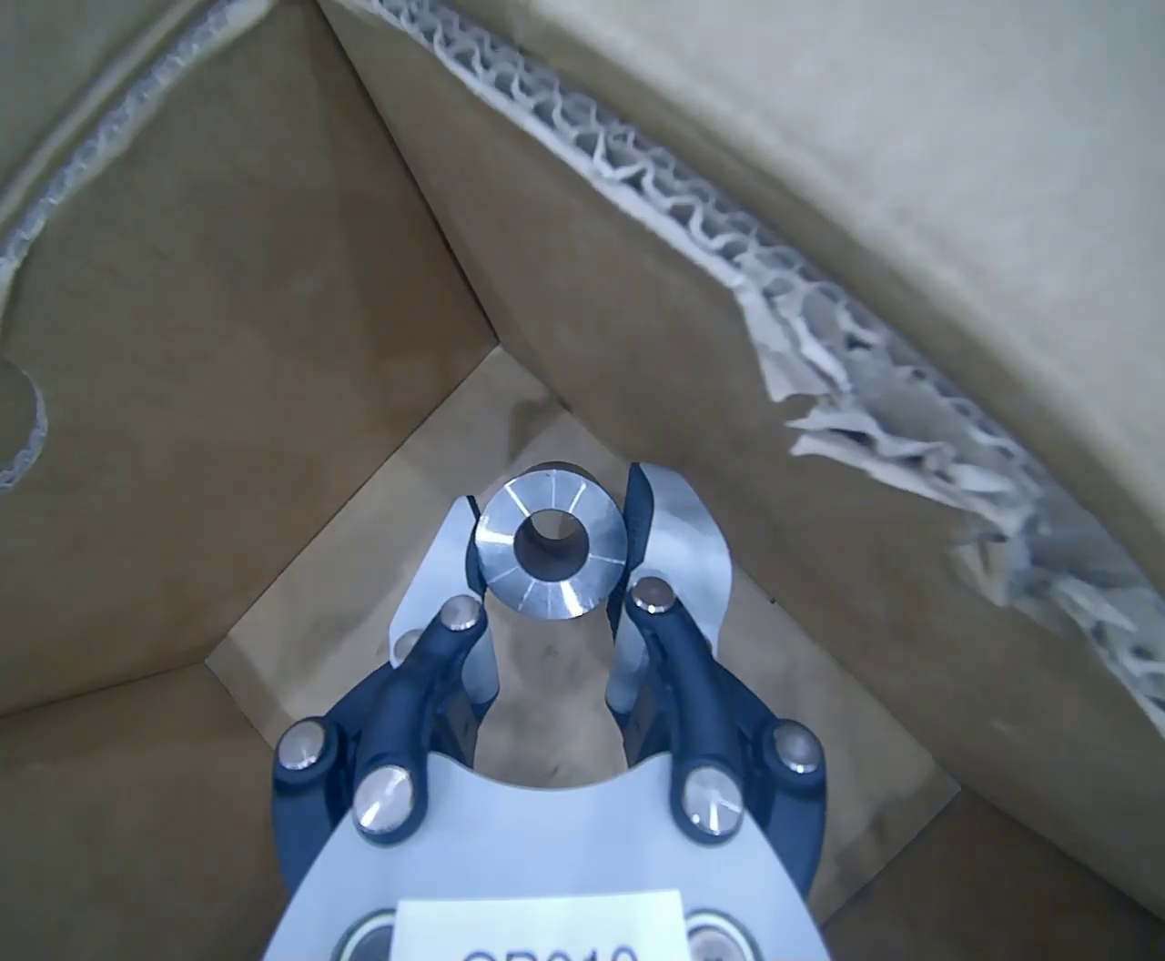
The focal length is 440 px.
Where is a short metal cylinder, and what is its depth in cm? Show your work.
Pixel: (521, 586)
Edge pixels: (499, 489), (605, 600)
Apparent span = √((605 - 499)² + (600 - 489)²) = 153 px
Physical span ≈ 3.8 cm
Depth = focal length × physical span / apparent span = 440 × 3.8 / 153 = 10.9 cm
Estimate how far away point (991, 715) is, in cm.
9.2
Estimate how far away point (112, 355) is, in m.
0.093
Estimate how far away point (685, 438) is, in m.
0.115
